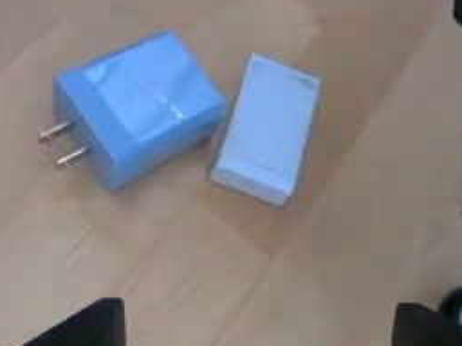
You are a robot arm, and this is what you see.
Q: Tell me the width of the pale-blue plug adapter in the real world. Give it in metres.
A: 0.06 m
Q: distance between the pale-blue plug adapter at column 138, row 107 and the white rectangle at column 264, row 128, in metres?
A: 0.06 m
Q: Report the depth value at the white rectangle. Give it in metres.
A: 0.26 m
